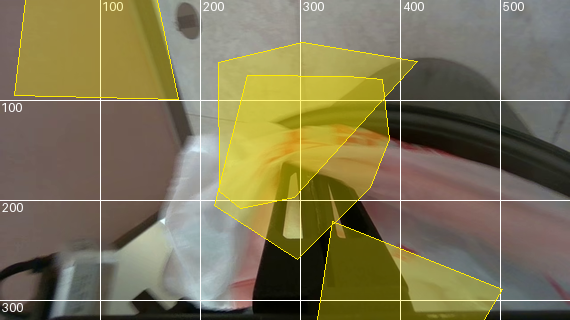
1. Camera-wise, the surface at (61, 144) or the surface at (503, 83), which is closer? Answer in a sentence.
The surface at (503, 83) is closest.
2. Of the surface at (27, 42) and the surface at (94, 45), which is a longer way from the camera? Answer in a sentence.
I think the surface at (94, 45).
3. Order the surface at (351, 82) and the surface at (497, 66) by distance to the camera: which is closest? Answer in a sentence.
Pretty sure it's the surface at (497, 66).
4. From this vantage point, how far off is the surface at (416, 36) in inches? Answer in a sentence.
That's 12.8in.
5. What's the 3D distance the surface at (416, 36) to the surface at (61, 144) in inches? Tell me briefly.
Looks like 21.0in.
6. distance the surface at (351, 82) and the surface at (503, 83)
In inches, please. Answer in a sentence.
The distance is about 6.8in.
